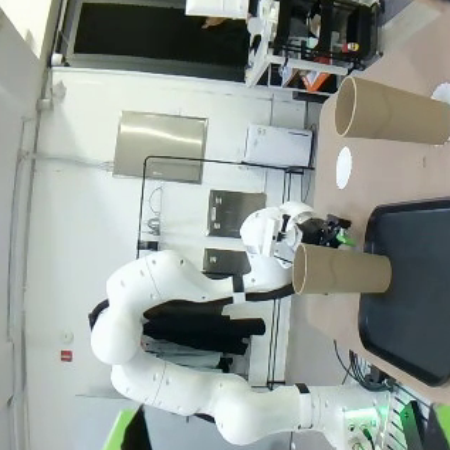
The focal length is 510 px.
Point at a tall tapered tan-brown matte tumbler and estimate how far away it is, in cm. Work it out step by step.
Location: (321, 271)
Edges: (293, 269), (391, 269)
Apparent size = 391 - 293 = 98 px
Actual size ≈ 16.9 cm
Depth = focal length * actual size / apparent size = 510 * 16.9 / 98 = 87.9 cm
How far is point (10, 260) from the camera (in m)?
4.24
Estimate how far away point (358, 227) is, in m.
1.03
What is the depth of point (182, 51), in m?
4.62
